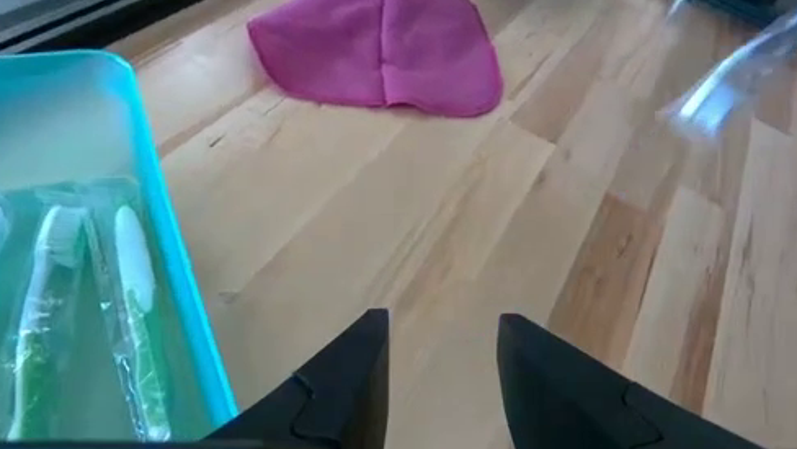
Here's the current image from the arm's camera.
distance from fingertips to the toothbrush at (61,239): 20.4 cm
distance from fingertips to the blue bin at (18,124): 24.4 cm
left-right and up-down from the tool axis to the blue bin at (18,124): left by 18.8 cm, up by 2.8 cm
